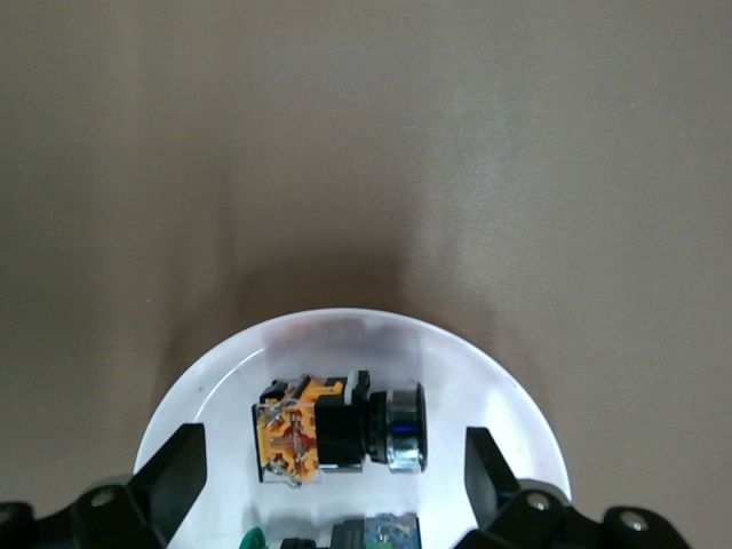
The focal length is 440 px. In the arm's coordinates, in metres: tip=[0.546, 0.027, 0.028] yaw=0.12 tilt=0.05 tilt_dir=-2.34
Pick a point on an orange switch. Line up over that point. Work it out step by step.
Orange switch: pixel (342, 431)
Spot straight below the gripper: (340, 431)
Gap right in the image ≈ 0.001 m
Gap up in the image ≈ -0.001 m
Image right, in the arm's axes = (cos(yaw), sin(yaw)) = (cos(0.12), sin(0.12)) = (0.993, 0.120)
Image up, in the arm's axes = (-sin(yaw), cos(yaw)) = (-0.120, 0.993)
Move = gap right × image right + gap up × image up = 0.001 × (0.993, 0.120) + (-0.001) × (-0.120, 0.993) = (0.001, -0.001) m
Goal = tip + move = (0.546, 0.027) + (0.001, -0.001) = (0.547, 0.026) m
Distance to move = √(0.001² + (-0.001)²) = 0.001 m
Lined up already (within 0.02 m)? 0.001 < 0.02, so yes
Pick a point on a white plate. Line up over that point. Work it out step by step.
White plate: pixel (480, 383)
Spot straight below the gripper: (340, 431)
Gap right in the image ≈ 0.057 m
Gap up in the image ≈ 0.011 m
Image right, in the arm's axes = (cos(yaw), sin(yaw)) = (cos(0.12), sin(0.12)) = (0.993, 0.120)
Image up, in the arm's axes = (-sin(yaw), cos(yaw)) = (-0.120, 0.993)
Move = gap right × image right + gap up × image up = 0.057 × (0.993, 0.120) + 0.011 × (-0.120, 0.993) = (0.055, 0.018) m
Goal = tip + move = (0.546, 0.027) + (0.055, 0.018) = (0.601, 0.045) m
Distance to move = √(0.055² + 0.018²) = 0.058 m
Lined up already (within 0.02 m)? 0.058 ≥ 0.02, so no
